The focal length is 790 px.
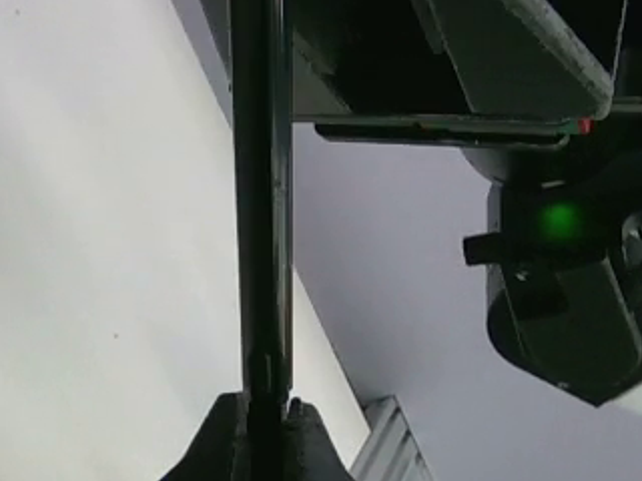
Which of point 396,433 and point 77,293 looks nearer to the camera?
point 77,293

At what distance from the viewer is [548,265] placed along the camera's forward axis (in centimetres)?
23.6

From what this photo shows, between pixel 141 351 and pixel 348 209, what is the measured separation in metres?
0.324

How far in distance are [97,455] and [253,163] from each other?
41.0cm

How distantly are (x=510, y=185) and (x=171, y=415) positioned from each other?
1.163ft

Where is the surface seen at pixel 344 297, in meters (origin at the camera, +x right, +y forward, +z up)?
(0.023, 0.830, -0.061)

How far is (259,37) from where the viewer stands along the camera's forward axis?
9.6 centimetres

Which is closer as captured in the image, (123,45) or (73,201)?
(73,201)

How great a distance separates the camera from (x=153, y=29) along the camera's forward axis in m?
0.659

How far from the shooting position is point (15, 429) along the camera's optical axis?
0.416m

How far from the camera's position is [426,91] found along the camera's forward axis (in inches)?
5.21

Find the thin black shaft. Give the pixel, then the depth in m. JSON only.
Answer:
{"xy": [257, 141], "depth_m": 0.099}

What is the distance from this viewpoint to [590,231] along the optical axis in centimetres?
24.1

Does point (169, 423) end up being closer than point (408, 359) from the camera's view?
Yes

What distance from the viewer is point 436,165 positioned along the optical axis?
0.748m

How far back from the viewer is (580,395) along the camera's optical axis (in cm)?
25.8

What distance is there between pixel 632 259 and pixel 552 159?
0.126 ft

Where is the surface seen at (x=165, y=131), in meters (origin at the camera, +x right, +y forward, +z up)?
(-0.125, 0.632, 0.087)
